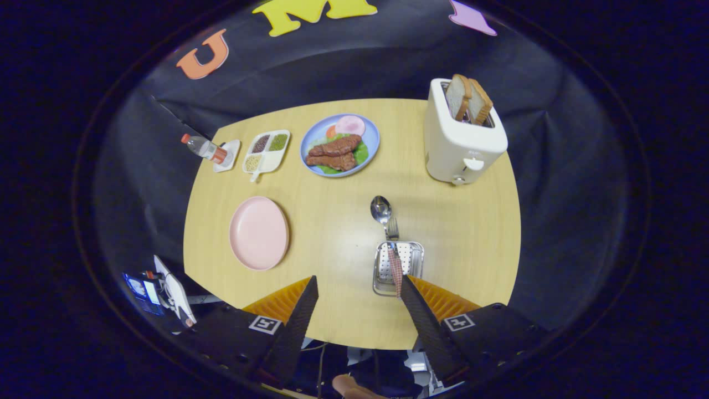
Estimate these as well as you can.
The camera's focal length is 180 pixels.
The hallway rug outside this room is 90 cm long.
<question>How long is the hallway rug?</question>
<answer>90 cm</answer>
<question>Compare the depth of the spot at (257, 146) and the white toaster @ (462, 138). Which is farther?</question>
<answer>the spot at (257, 146)</answer>
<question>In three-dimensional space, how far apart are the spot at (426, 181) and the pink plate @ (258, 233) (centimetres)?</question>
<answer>44.9 centimeters</answer>
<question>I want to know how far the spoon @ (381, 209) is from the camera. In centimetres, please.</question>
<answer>37.1 centimeters</answer>
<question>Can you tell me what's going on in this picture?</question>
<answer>A two-jawed gripper hovers over a light wooden table set with food, dishes, a toaster and some cutlery, with dark cloth around it.</answer>
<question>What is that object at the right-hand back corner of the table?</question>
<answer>It's a white toaster with bread slices sticking out of the top.</answer>
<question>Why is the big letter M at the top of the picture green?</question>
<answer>The letter M is actually yellow, not green.</answer>
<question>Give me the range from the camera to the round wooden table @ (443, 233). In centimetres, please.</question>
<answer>34.4 centimeters</answer>
